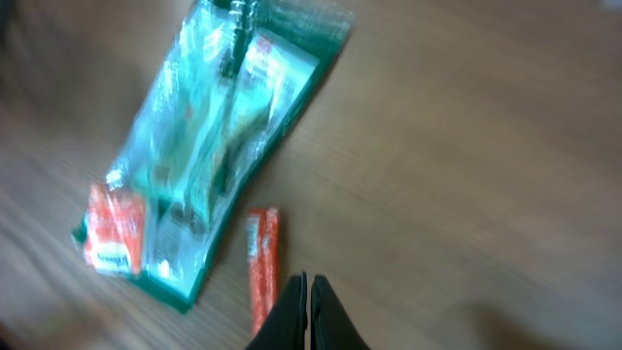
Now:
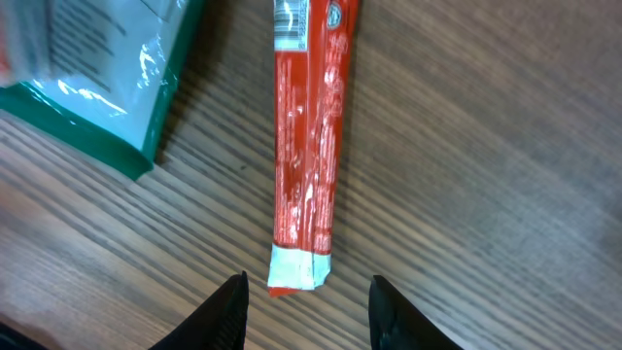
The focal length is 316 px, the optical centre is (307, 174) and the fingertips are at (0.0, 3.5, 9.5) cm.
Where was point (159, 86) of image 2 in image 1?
[200, 268]
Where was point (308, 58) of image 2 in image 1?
[259, 263]
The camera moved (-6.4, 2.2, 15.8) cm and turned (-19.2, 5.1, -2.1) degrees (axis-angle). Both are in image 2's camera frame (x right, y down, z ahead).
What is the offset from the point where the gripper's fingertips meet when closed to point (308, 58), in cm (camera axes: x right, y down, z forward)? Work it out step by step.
In image 1: (259, 263)
Lens distortion: small
With the camera's turn undone = (259, 263) rotated by (19.2, -5.1, 2.1) degrees = (230, 153)
Disparity in y = 153 - 58 = 95 px
Pixels from centre = 153 - 174 = -21 px
Depth = (focal length · move down - pixels from centre · move ahead) / disparity = (316 · 2.2 - (-21) · 15.8) / 95 = (695.2 - (-331.8)) / 95 = 1027 / 95 = 10.8 cm
Right of the camera = (x - centre x) · depth / focal length = (308 - 307) · 10.8 / 316 = 0.0 cm
Down from the camera = (y - centre y) · depth / focal length = (58 - 174) · 10.8 / 316 = -4.0 cm
From the fingertips = (right, down, depth) - fingertips = (0.0, -4.0, 10.8) - (0.0, 3.5, 9.5) = (0.0, -7.5, 1.3) cm
Between the fingers? no
